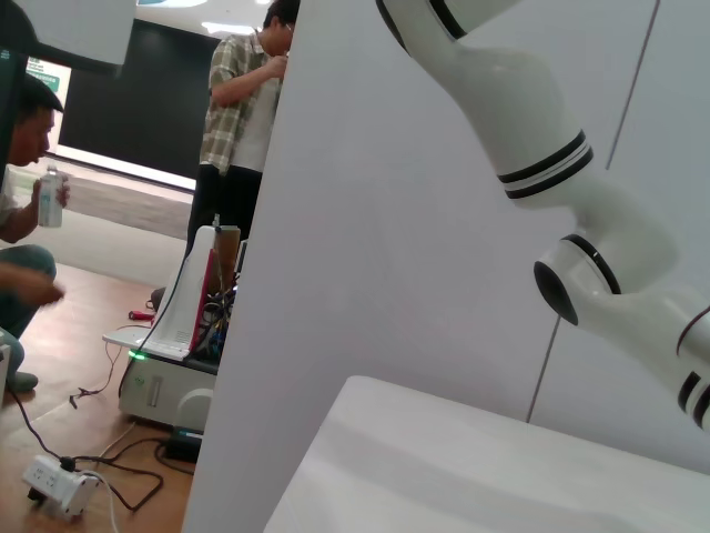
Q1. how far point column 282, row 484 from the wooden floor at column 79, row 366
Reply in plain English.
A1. Looks like 1566mm.

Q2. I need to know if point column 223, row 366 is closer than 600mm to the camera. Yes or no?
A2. No

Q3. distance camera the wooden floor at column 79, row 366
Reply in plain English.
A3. Looks like 2158mm.

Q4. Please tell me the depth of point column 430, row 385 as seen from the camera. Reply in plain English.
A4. Its depth is about 769mm.

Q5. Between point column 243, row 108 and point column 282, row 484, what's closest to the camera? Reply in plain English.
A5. Point column 282, row 484 is nearer the lens.

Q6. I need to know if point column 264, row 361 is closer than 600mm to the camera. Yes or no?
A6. No

